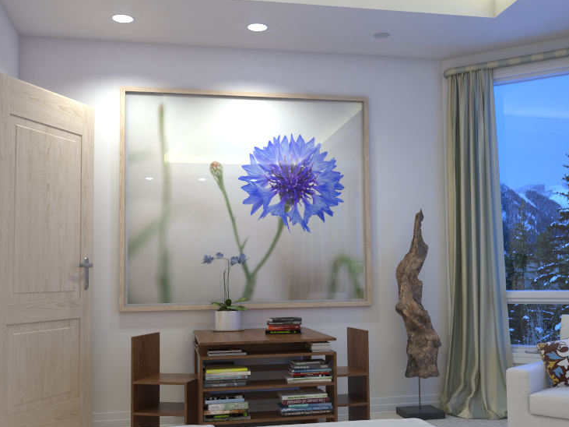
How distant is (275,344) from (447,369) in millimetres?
1473

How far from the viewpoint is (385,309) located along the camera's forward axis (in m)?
4.76

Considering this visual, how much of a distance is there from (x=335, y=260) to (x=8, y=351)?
2.13 meters

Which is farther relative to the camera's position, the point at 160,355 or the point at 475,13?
the point at 160,355

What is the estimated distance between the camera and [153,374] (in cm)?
419

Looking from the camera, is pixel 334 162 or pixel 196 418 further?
pixel 334 162

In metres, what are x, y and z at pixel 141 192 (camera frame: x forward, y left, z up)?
(4.55, 0.93, 0.13)

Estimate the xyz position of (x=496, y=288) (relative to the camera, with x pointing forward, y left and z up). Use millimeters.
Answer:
(4585, -1437, -508)

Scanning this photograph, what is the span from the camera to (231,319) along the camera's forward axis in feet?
14.3

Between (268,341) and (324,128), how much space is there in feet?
5.65

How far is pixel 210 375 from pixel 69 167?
1520 millimetres

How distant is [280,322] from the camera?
13.4ft

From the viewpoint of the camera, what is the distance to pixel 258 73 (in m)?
4.77

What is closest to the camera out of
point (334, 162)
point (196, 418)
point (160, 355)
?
point (196, 418)

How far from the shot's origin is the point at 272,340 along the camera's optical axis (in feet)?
12.2

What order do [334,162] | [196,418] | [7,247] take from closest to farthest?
1. [7,247]
2. [196,418]
3. [334,162]

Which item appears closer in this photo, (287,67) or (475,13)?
(475,13)

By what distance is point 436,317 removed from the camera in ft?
15.8

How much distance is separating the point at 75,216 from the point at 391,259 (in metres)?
2.11

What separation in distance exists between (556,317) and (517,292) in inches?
11.7

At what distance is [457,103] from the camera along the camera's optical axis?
4.89 meters

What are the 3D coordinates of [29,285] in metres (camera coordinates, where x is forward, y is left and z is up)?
(3.80, 1.37, -0.39)

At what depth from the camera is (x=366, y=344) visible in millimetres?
4095
